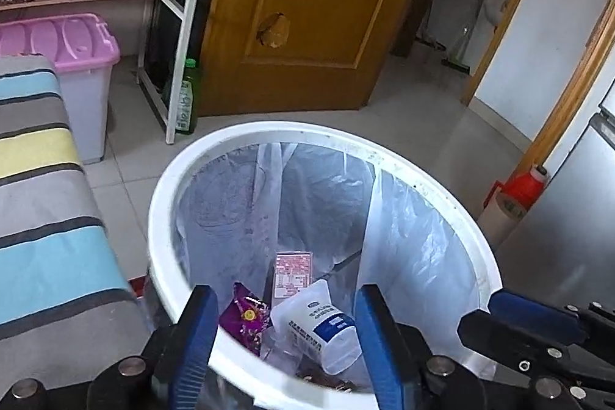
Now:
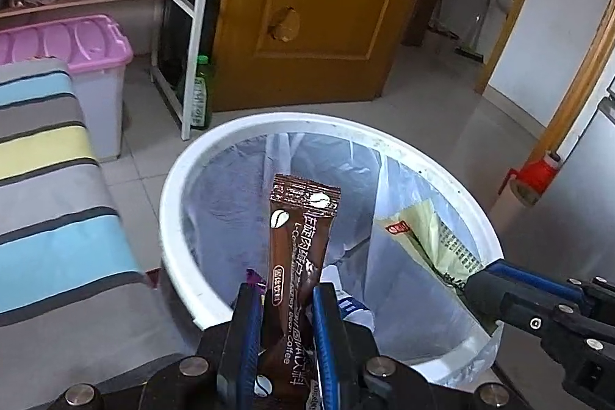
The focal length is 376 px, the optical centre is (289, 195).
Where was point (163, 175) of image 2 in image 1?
[147, 179]
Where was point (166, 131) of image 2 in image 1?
[150, 134]
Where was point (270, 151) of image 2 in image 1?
[262, 161]
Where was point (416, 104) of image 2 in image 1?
[402, 114]
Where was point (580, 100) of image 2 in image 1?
[568, 114]
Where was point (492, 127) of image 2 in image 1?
[477, 139]
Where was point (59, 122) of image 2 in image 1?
[43, 123]
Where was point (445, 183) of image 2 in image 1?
[440, 198]
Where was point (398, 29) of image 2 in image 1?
[387, 39]
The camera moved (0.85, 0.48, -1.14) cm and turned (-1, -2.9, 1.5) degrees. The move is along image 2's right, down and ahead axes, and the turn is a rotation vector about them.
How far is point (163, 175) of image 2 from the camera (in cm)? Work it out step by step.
In image 1: (147, 179)
Lens distortion: too large to triangulate
Depth by eye ~ 98.2 cm
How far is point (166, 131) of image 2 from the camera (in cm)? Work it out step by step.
In image 1: (150, 134)
Lens distortion: too large to triangulate
Depth by eye ~ 112.4 cm
